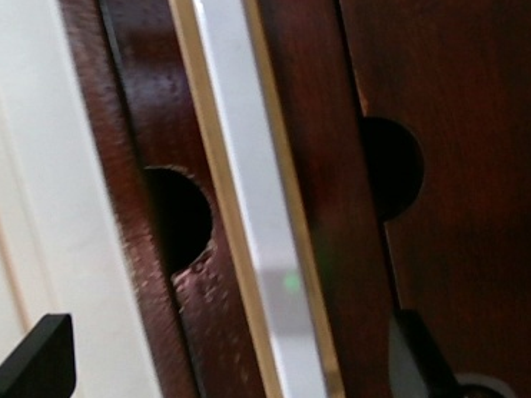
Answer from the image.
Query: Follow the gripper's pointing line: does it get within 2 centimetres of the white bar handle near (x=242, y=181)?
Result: no
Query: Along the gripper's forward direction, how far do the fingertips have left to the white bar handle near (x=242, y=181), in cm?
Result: about 1.3 centimetres
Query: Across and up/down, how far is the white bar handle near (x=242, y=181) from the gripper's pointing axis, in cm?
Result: 0.5 centimetres right; 3.1 centimetres up
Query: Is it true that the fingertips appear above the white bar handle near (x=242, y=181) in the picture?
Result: no
